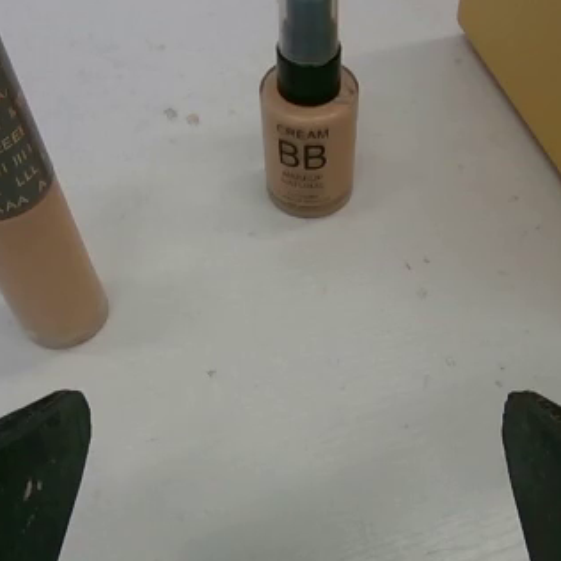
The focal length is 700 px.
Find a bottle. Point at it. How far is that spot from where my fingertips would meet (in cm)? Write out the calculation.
Where the fingertips would meet: at (293, 409), depth ~ 14.9 cm
Bottle: at (309, 96), depth ~ 23.7 cm
Forward = object depth - fingertip depth = 23.7 - 14.9 = 8.8 cm
Right of the fingertips ~ 0.2 cm
Down from the fingertips ~ -9.7 cm
Total distance = sqrt(forward**2 + right**2 + down**2) = sqrt(8.8**2 + 0.2**2 + (-9.7)**2) = 13.1 cm
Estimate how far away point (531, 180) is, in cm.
29.1
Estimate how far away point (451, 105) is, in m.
0.317
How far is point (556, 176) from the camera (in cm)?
29.2
